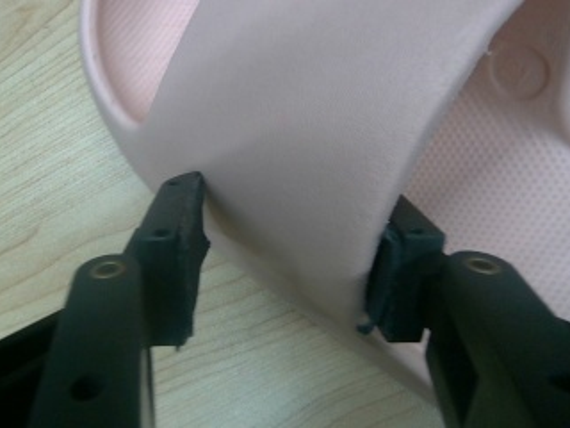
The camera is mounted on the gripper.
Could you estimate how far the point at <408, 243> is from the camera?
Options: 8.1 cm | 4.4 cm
8.1 cm
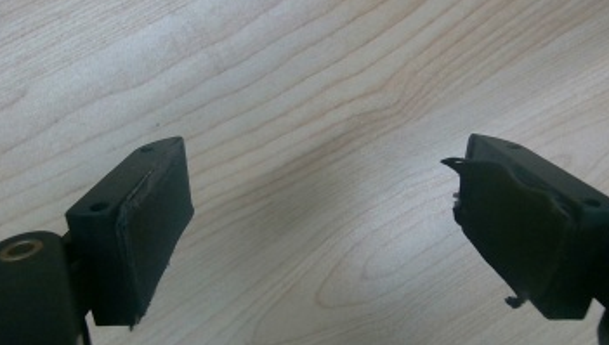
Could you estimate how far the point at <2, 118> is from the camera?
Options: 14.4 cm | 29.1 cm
14.4 cm
